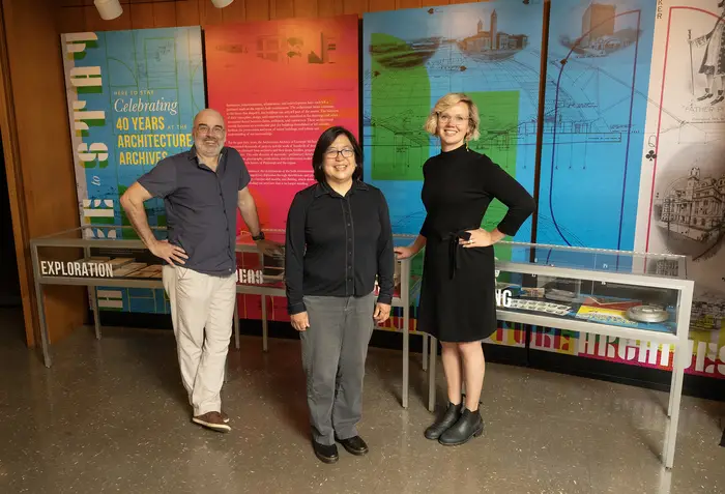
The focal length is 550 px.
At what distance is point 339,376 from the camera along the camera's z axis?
2543 mm

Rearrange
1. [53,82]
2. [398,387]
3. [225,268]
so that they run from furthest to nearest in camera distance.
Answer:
[53,82]
[398,387]
[225,268]

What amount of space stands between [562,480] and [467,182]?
138 cm

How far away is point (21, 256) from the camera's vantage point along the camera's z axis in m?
3.86

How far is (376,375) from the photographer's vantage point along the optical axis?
3521mm

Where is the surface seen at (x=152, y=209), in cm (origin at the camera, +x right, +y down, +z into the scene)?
(-161, -29, 421)

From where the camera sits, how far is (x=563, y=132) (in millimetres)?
3299

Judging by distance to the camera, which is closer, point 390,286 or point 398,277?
point 390,286

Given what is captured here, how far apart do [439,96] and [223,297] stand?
188cm

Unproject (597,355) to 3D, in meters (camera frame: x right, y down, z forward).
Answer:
(1.48, 0.69, 3.46)

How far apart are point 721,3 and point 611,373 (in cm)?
217

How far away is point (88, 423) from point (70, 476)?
1.66 feet

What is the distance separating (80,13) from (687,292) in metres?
4.40

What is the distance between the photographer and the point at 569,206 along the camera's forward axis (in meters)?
3.36

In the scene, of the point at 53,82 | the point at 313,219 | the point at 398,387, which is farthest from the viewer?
the point at 53,82

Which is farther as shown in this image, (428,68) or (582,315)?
(428,68)

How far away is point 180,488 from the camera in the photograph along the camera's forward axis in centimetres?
238

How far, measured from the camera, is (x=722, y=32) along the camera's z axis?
2.89 metres

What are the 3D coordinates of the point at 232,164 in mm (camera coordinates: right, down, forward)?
(-671, -428, 2820)

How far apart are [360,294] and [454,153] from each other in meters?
0.76

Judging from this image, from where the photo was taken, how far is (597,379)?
3451mm

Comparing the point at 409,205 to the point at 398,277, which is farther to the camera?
the point at 409,205

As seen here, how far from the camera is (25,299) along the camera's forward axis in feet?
13.0
